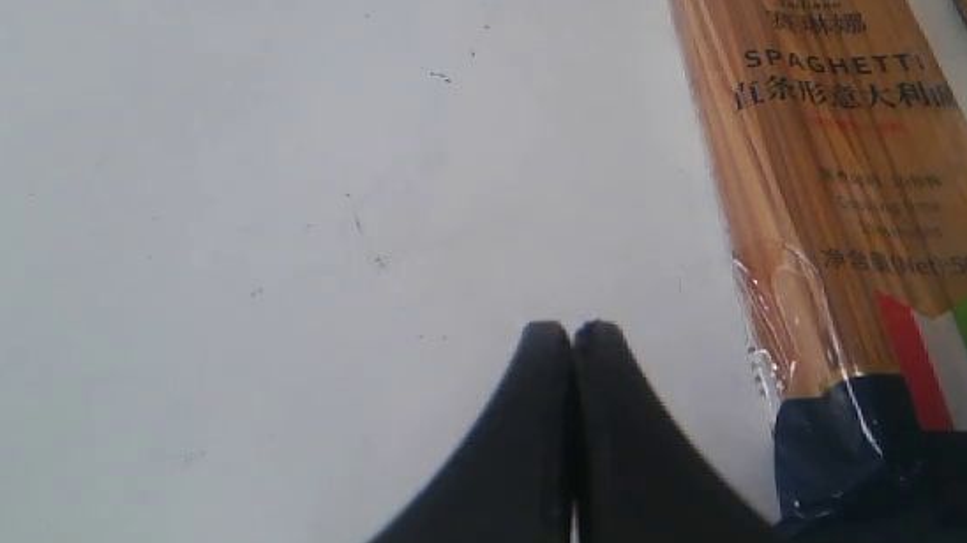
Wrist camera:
**Would the spaghetti packet at pixel (946, 423) sit on the left once the photo is rotated through 180 degrees?**
Yes

**Which half of the photo should I crop off to remove the spaghetti packet at pixel (946, 423), left or right?**
Right

